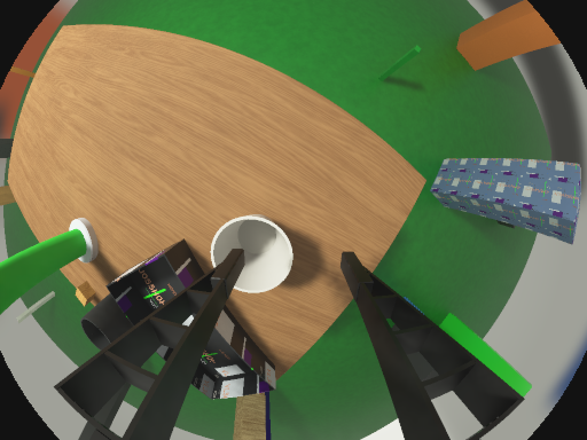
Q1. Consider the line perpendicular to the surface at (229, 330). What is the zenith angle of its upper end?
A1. 90°

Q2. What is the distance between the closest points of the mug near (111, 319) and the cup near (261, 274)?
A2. 10.6 inches

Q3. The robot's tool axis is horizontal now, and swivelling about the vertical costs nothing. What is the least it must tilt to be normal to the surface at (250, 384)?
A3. 0°

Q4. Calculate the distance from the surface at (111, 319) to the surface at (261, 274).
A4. 12.1 inches

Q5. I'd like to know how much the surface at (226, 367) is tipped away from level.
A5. 0°

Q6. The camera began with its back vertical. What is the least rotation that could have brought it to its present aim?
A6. 77°

